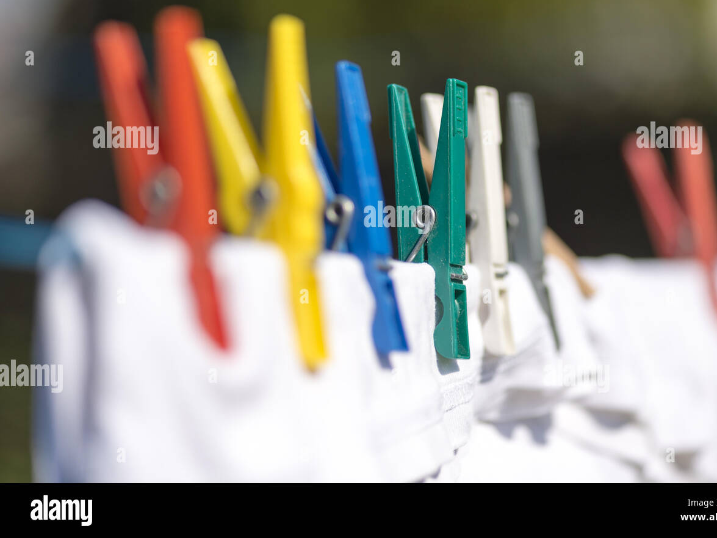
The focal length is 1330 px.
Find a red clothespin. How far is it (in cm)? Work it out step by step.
Location: (182, 145)
Opposite edges: (129, 25), (219, 347)
Size in pixels = sqrt((219 - 129)**2 + (347 - 25)**2) = 334 px
Actual size ~ 7.3 cm
Depth = focal length * actual size / size in pixels = 1330 * 7.3 / 334 = 29.1 cm
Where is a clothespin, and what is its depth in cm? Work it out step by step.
Location: (274, 170)
Opposite edges: (272, 20), (315, 367)
Size in pixels = sqrt((315 - 272)**2 + (367 - 20)**2) = 350 px
Actual size ~ 7.7 cm
Depth = focal length * actual size / size in pixels = 1330 * 7.7 / 350 = 29.3 cm
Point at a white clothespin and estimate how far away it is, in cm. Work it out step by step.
Location: (488, 217)
Opposite edges: (481, 87), (497, 353)
Size in pixels = sqrt((497 - 481)**2 + (353 - 87)**2) = 266 px
Actual size ~ 7.5 cm
Depth = focal length * actual size / size in pixels = 1330 * 7.5 / 266 = 37.5 cm
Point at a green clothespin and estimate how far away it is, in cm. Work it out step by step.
Location: (436, 207)
Opposite edges: (403, 88), (451, 357)
Size in pixels = sqrt((451 - 403)**2 + (357 - 88)**2) = 273 px
Actual size ~ 6.9 cm
Depth = focal length * actual size / size in pixels = 1330 * 6.9 / 273 = 33.6 cm
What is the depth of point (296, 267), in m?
0.282
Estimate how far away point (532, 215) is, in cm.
40.8
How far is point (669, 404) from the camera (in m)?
0.500
